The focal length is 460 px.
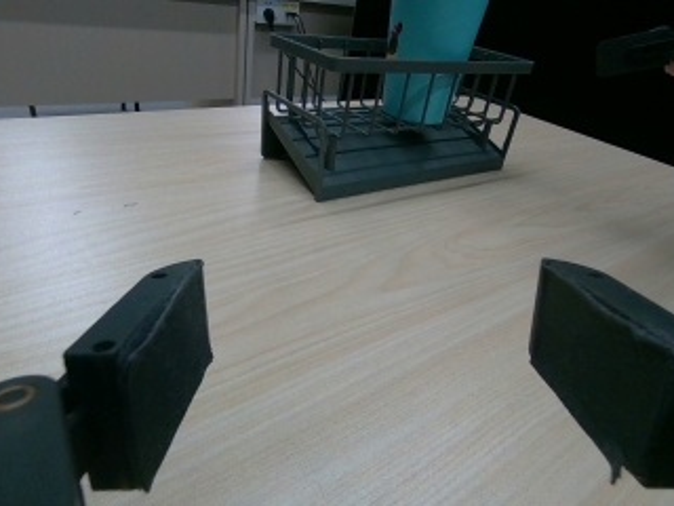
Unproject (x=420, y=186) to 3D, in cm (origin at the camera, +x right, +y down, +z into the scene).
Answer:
(7.3, -5.8, 40.2)

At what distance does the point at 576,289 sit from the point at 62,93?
180.4cm

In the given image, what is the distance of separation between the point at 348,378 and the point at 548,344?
0.12m

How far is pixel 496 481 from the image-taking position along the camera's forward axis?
0.555ft

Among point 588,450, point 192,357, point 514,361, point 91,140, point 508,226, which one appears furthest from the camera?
point 91,140

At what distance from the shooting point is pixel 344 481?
6.35 inches

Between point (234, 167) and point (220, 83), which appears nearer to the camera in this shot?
point (234, 167)

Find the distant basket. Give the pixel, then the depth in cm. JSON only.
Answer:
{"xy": [361, 182], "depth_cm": 36.2}

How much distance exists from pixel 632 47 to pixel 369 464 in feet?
1.01

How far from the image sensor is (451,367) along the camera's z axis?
0.22m

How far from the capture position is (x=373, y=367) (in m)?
0.21

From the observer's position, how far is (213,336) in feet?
0.70

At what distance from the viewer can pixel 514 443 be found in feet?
0.61

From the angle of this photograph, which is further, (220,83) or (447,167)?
(220,83)

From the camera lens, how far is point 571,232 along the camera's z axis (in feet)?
1.20

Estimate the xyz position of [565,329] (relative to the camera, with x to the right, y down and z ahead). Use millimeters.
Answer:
(44, 15, 88)

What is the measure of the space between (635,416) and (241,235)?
250 mm

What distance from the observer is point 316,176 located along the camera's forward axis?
1.127 ft
